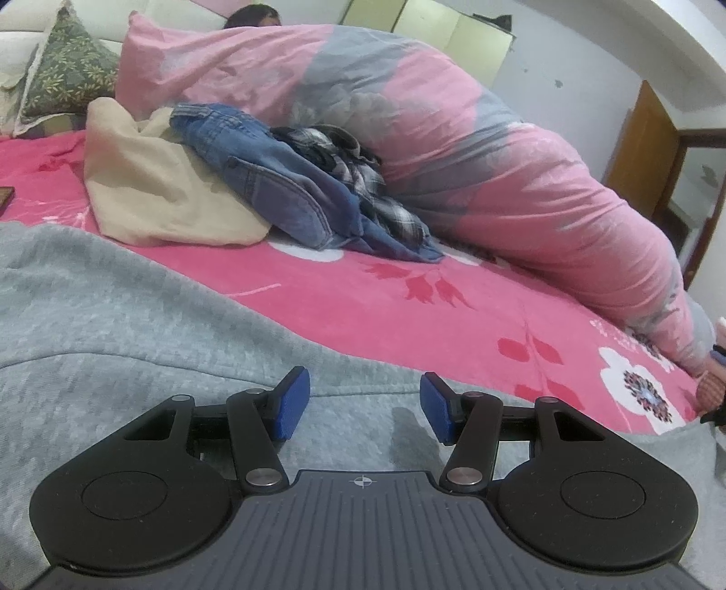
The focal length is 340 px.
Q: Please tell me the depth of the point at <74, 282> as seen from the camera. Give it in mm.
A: The point at <74, 282> sits about 111 mm away.
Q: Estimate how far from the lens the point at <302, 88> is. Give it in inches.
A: Around 17.9 in.
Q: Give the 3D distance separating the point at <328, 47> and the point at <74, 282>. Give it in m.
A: ~0.531 m
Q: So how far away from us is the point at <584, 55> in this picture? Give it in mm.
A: Around 1690 mm.
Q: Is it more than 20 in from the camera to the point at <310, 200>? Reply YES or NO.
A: NO
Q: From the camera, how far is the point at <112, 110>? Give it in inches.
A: Approximately 10.3 in.
